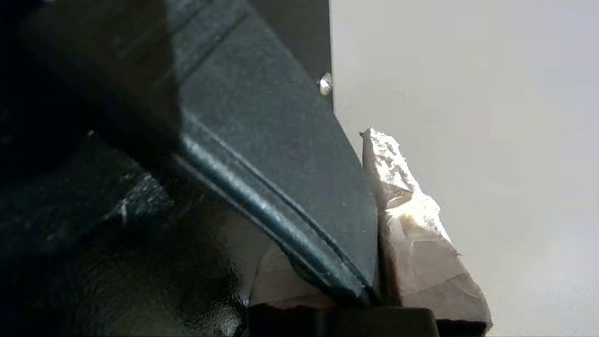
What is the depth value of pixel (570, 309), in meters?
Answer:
0.273 meters
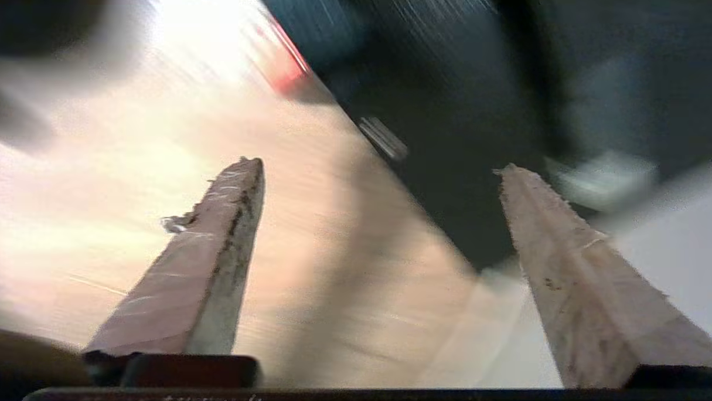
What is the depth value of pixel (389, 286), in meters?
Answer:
0.453 meters
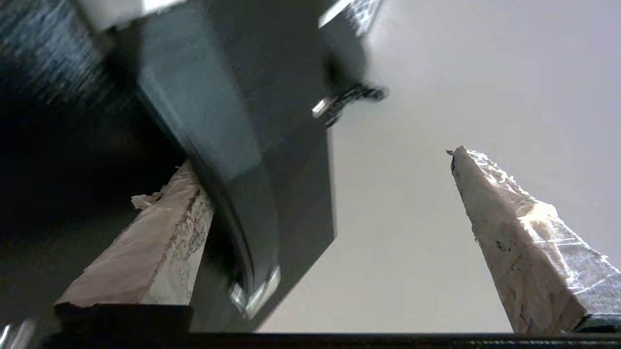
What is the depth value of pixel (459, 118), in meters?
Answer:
0.341 meters
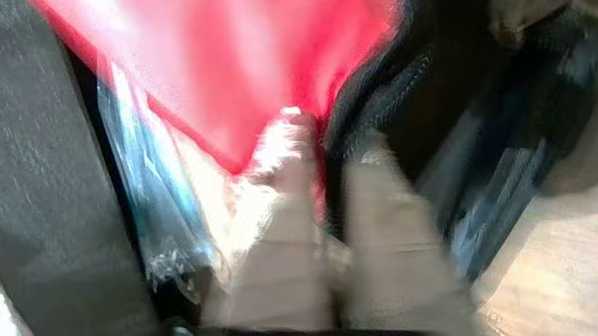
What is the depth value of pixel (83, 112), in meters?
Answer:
0.729 meters
